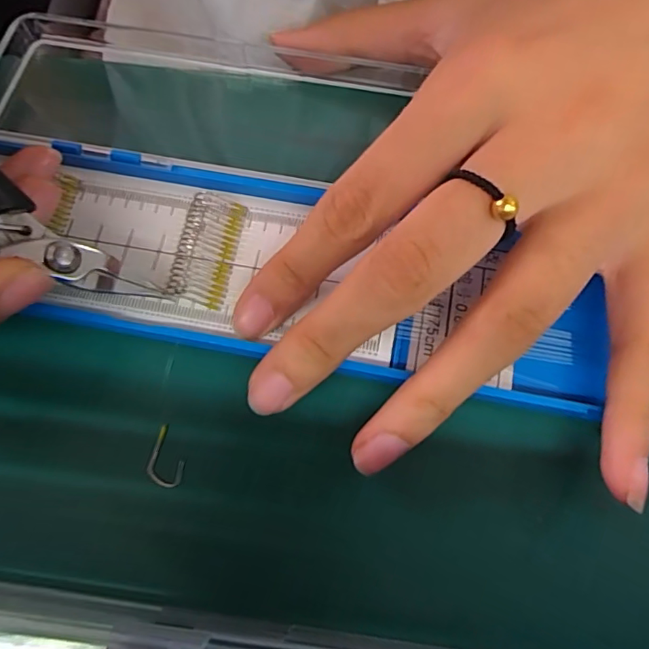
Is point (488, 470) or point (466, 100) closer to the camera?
point (466, 100)

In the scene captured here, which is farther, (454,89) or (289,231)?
(289,231)

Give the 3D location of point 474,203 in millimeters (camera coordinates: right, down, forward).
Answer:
(34, -27, 118)

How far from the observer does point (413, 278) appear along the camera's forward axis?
120 millimetres

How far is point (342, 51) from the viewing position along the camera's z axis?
7.04 inches

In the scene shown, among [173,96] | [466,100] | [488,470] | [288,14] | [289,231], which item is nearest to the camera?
[466,100]

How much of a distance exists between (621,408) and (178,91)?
235mm

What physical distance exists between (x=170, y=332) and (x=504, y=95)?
103 mm

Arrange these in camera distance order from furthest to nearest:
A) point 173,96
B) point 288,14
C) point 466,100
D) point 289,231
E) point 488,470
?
1. point 173,96
2. point 288,14
3. point 289,231
4. point 488,470
5. point 466,100

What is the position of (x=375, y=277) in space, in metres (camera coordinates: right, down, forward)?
(0.012, -0.011, 0.122)

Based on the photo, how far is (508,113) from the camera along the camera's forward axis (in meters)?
0.12

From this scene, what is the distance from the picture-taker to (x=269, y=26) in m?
0.19

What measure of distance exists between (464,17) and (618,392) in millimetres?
115

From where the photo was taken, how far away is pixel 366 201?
13.4 cm

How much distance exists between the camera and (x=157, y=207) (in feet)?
0.55

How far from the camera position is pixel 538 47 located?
119mm

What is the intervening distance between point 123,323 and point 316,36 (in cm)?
11.5

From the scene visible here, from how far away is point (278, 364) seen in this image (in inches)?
5.35

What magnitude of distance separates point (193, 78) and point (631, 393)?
0.22 m

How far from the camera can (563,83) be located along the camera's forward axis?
118mm

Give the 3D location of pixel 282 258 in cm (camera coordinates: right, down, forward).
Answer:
(-1.2, -1.8, 14.5)

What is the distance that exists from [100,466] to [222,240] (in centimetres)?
7.3
